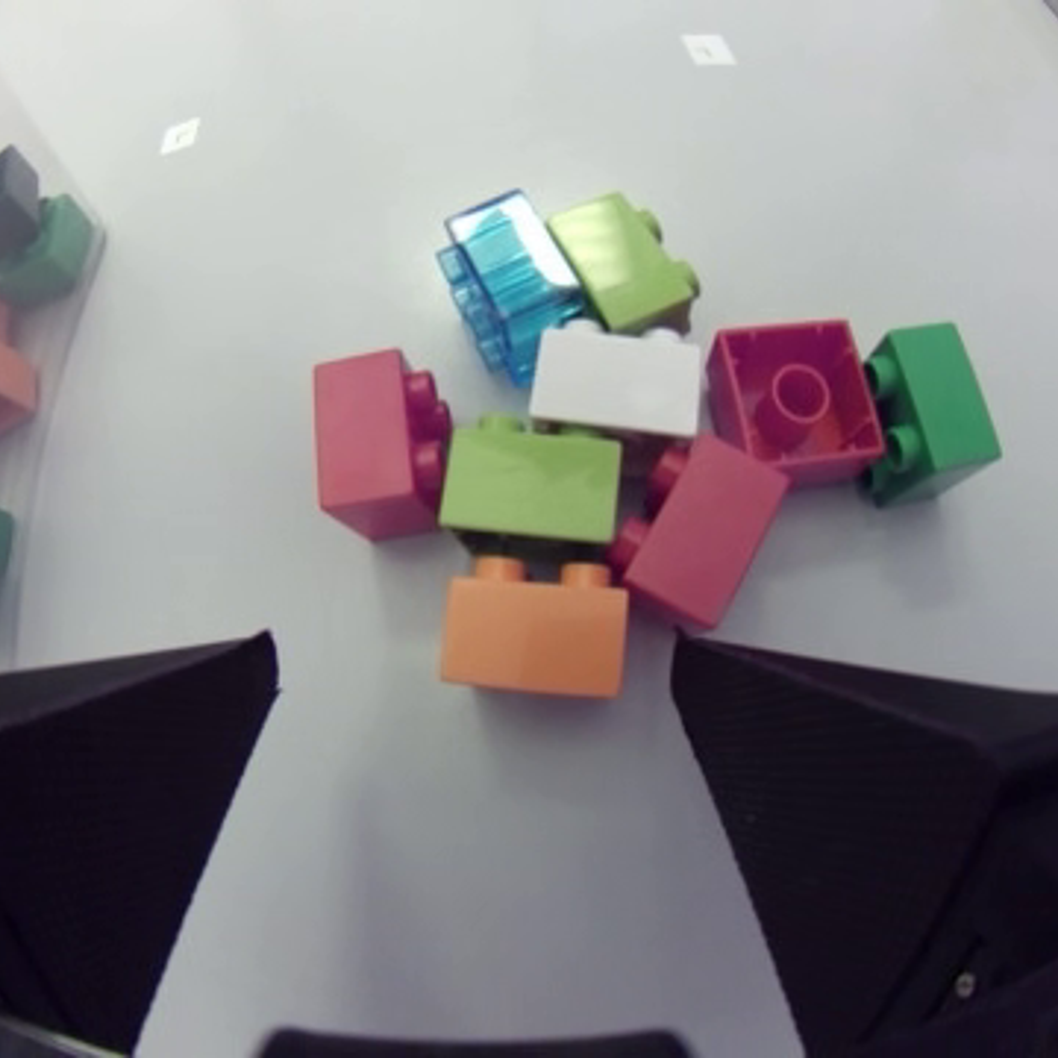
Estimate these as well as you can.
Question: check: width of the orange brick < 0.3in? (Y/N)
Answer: N

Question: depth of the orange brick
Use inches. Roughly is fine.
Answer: about 4in

